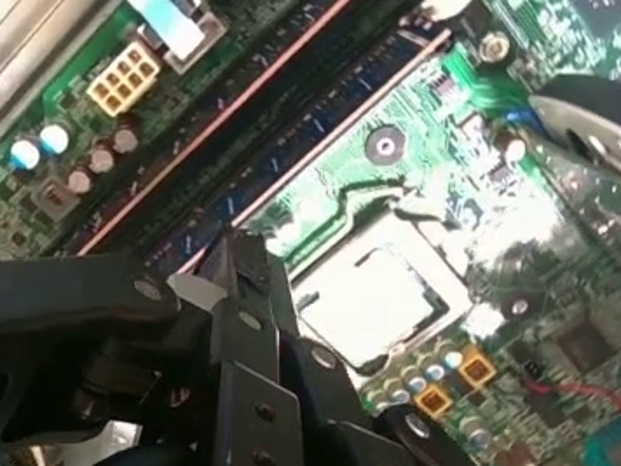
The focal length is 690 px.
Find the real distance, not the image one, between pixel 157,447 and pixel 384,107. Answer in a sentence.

My estimate is 0.145 metres.

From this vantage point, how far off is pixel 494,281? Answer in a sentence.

I'd say 0.236 metres.

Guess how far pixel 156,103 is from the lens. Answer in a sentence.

It's roughly 0.191 metres from the lens.

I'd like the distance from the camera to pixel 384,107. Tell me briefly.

Close to 0.209 metres.

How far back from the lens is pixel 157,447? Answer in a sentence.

The camera is 0.084 metres from pixel 157,447.

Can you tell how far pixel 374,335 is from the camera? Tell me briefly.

0.232 metres or so.

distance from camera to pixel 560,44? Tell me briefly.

Roughly 0.209 metres from the viewpoint.

